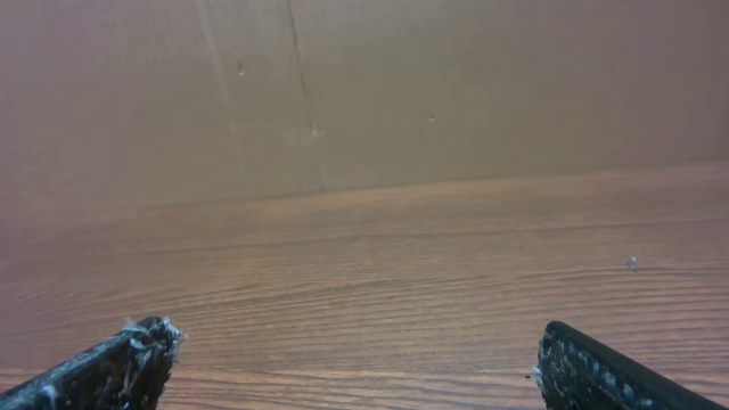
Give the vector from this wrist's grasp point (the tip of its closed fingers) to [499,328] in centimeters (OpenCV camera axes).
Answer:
(12.2, 7.6, 23.1)

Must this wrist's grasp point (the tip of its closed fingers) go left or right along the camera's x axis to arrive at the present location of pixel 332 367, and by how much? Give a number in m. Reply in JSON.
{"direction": "left", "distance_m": 0.025}

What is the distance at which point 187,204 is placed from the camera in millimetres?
706

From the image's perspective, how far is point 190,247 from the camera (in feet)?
1.80

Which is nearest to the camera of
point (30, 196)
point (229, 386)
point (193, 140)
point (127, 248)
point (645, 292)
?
point (229, 386)

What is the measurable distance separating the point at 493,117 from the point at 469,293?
316mm

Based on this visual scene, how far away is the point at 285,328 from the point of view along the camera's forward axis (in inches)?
14.36

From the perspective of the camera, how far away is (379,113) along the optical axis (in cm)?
59.2

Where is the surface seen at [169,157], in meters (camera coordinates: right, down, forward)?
(-0.350, -0.083, 0.669)

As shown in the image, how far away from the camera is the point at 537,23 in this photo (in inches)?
20.19

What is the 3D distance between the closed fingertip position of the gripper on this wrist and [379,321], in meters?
0.27

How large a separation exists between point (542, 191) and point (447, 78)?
0.727 feet

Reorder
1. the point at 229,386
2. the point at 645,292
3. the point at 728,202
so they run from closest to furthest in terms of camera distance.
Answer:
the point at 229,386, the point at 645,292, the point at 728,202

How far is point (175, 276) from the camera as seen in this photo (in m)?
0.48

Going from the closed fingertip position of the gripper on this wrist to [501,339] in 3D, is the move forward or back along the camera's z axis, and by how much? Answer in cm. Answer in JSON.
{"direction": "forward", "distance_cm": 22.0}

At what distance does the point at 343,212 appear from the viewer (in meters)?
0.58

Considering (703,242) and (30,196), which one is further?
(30,196)

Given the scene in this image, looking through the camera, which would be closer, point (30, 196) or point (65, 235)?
point (65, 235)

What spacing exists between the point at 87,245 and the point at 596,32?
0.85 meters

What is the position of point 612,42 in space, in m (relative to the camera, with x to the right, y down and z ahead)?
(0.351, -0.225, 0.512)

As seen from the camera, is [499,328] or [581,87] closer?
[499,328]

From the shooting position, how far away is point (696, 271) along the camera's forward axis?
35.2 cm

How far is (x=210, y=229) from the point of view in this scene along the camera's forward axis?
597 mm

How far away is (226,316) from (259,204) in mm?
293

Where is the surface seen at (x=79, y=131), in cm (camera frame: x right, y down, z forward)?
(-51.5, -13.1, 66.8)

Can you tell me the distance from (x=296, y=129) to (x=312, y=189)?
0.11 metres

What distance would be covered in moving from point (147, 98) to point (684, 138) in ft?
2.82
